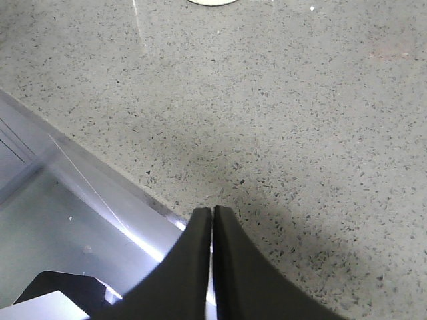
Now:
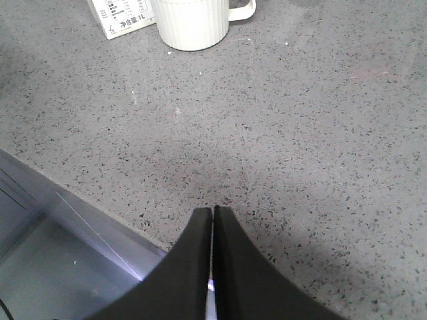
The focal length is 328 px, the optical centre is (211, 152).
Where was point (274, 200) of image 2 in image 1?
[286, 169]
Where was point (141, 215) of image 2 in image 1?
[148, 172]
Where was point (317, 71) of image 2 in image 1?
[341, 41]
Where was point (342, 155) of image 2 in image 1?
[360, 130]
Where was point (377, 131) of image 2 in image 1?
[399, 109]
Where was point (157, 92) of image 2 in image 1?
[171, 47]
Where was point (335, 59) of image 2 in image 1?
[362, 30]
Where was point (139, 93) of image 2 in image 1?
[152, 46]
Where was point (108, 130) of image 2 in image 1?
[117, 82]
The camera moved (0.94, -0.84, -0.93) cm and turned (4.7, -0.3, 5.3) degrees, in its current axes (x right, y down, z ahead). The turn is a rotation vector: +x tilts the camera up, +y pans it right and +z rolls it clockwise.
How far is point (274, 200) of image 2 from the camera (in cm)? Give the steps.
In image 1: (286, 169)
Lens distortion: small
Corrected for the turn = (286, 169) rotated by (-4.7, 0.3, -5.3) degrees = (291, 189)
Disparity in x = 291 − 274 = 17 px
Pixels from centre = 291 − 211 = 80 px
Depth = (focal length × move right − pixels from centre × move ahead) ÷ disparity = (328 × 0.94 − 80 × (-0.93)) ÷ 17 = (308.32 − (-74.4)) ÷ 17 = 382.72 ÷ 17 = 22.5 cm
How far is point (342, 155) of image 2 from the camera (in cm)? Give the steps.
In image 1: (360, 130)
Lens distortion: small
Corrected for the turn = (360, 130) rotated by (-4.7, 0.3, -5.3) degrees = (360, 143)
Disparity in x = 360 − 342 = 18 px
Pixels from centre = 360 − 211 = 149 px
Depth = (focal length × move right − pixels from centre × move ahead) ÷ disparity = (328 × 0.94 − 149 × (-0.93)) ÷ 18 = (308.32 − (-138.57)) ÷ 18 = 446.89 ÷ 18 = 24.8 cm
